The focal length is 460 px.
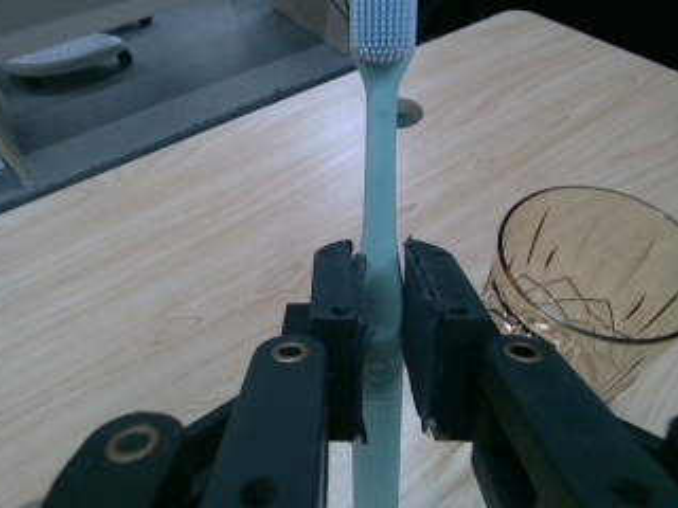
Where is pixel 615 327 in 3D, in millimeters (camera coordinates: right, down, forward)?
(141, 37, 235)

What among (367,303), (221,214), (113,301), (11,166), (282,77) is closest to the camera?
(367,303)

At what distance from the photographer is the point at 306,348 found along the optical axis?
0.07 m

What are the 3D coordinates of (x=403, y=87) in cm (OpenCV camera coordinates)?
(6.3, -16.2, 44.9)

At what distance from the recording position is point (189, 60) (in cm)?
177.9

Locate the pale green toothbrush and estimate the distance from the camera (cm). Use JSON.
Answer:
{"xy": [378, 200], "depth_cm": 10.2}

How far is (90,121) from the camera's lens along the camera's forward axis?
60.73 inches

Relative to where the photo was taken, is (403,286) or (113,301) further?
(113,301)

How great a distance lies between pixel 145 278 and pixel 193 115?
1.35 meters

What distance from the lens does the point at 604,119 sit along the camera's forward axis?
39.7cm

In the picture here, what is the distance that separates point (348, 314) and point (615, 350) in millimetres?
125

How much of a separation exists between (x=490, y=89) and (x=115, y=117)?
4.821ft

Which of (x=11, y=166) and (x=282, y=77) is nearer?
(x=11, y=166)

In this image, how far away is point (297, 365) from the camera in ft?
0.22

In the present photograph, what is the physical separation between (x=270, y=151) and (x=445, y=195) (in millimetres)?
156

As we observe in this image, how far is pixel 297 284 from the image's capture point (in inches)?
12.03

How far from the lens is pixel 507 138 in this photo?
39.1cm

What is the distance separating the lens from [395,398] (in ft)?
0.35

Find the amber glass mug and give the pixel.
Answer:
(602, 280)
